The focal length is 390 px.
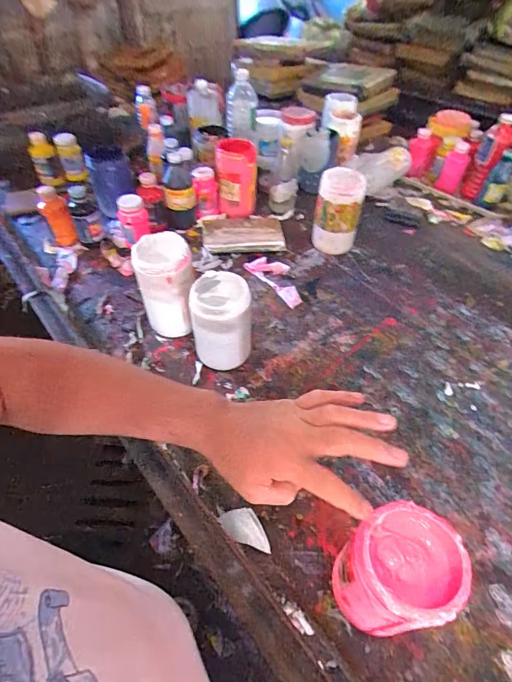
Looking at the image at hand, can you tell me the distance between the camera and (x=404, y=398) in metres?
0.636

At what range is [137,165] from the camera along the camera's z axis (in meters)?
1.188

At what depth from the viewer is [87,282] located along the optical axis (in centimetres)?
82.2

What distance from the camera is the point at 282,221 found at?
983 mm

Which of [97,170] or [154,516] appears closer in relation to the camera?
[154,516]

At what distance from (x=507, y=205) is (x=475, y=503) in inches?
33.93

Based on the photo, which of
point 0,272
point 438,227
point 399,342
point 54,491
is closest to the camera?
point 54,491

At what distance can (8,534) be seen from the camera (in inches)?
11.60

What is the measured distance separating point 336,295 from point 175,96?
0.732 metres

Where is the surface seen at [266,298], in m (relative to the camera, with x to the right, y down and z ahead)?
(0.021, -0.088, 0.797)

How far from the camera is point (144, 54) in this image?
1785mm

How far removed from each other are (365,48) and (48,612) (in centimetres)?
211.1

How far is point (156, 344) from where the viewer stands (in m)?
0.704

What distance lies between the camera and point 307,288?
814mm

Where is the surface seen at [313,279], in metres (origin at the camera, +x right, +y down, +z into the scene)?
(0.125, -0.132, 0.833)

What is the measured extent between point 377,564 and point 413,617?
0.147 feet

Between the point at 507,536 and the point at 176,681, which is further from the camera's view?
the point at 507,536

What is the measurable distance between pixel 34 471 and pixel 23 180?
91.1cm

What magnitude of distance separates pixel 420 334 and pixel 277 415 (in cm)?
45.7

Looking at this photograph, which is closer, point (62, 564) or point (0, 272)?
point (62, 564)

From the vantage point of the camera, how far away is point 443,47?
140.5cm

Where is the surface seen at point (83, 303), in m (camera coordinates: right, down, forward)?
(-0.344, -0.075, 0.769)

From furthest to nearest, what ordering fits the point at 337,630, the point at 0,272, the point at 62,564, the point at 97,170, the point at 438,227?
the point at 0,272 > the point at 438,227 > the point at 97,170 > the point at 337,630 > the point at 62,564
